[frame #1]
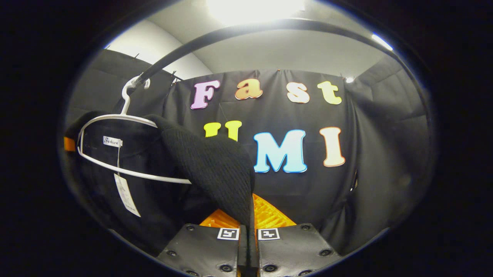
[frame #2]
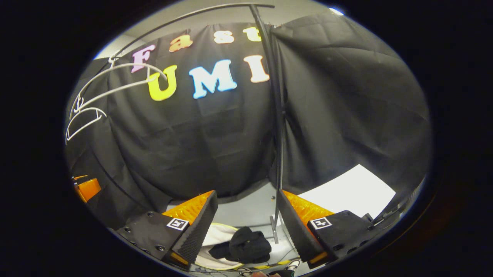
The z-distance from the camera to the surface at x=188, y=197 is 101.9 centimeters.
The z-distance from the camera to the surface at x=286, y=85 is 81.0 centimeters.
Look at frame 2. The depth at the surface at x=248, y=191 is 113.3 centimeters.
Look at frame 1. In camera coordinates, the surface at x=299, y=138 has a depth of 72.3 centimeters.
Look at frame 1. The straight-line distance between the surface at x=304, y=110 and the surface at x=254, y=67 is 218.7 centimeters.
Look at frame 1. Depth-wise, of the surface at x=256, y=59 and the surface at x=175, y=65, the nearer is the surface at x=175, y=65.
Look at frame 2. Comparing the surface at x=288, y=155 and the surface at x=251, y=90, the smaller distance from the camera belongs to the surface at x=251, y=90.
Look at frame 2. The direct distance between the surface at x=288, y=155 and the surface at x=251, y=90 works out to 68.7 centimeters.
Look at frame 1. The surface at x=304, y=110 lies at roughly 76.3 centimeters from the camera.
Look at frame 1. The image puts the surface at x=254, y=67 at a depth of 224.6 centimeters.
